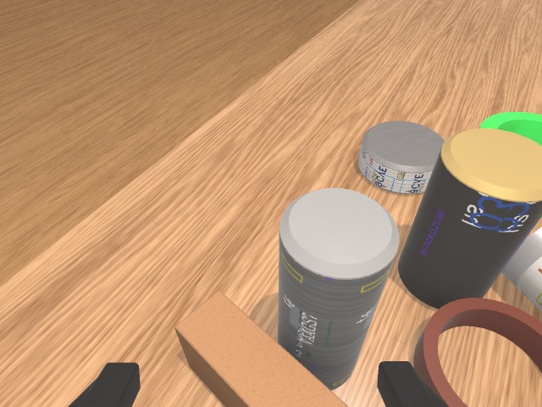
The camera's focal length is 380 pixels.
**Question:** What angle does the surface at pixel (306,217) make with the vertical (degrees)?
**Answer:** 90 degrees

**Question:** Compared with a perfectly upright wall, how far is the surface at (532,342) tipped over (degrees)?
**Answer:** 0 degrees

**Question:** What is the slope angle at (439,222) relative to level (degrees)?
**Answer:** 90 degrees

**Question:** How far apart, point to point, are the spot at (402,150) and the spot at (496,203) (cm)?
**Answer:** 17.2 cm

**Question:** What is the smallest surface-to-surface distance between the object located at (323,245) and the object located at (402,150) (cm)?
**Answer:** 15.5 cm

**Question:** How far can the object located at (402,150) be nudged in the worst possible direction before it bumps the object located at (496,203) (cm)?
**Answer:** 6.1 cm

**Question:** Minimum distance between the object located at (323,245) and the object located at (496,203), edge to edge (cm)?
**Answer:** 6.1 cm

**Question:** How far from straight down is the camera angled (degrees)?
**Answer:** 45 degrees

